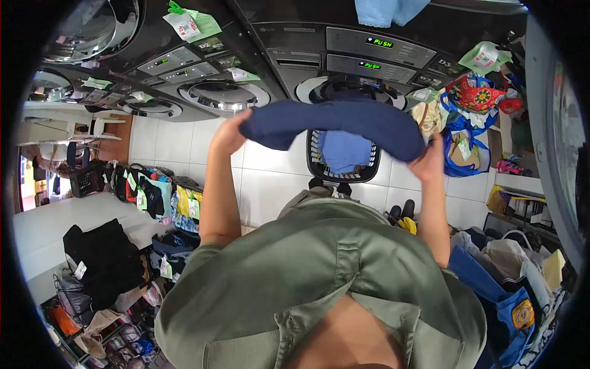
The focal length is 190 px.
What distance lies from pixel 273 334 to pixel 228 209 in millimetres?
281

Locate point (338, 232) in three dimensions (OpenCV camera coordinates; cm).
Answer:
(4.7, 5.5, 24.2)

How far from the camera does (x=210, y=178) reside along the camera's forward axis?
0.353m

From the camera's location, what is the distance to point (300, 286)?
0.184 metres

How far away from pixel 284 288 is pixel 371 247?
4.59 inches

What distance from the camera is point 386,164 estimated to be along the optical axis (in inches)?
52.94

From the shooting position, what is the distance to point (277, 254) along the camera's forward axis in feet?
0.693

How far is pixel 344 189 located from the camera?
4.065 feet

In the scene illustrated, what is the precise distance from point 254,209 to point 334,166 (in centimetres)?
76.5

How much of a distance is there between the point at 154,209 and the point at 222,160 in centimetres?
113.0

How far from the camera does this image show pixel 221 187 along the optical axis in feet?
1.188

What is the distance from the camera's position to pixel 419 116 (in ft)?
2.854

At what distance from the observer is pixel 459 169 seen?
0.967 meters

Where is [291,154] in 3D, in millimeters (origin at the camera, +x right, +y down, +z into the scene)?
(-88, -298, 1541)

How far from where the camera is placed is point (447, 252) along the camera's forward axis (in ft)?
0.966

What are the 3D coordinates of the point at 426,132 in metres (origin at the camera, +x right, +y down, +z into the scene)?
(0.740, -0.343, 0.913)

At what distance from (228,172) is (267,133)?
11.7 cm

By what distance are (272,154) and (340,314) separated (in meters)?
1.445
